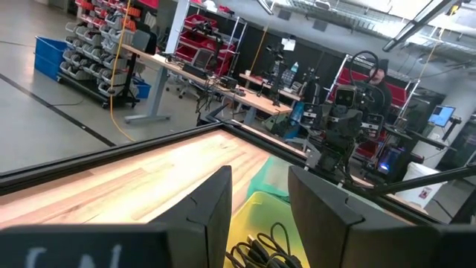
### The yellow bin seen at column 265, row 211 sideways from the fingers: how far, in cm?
Around 2.8cm right.

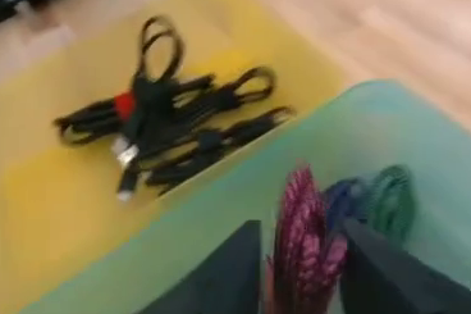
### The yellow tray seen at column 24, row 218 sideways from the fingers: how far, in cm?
Around 18.9cm left.

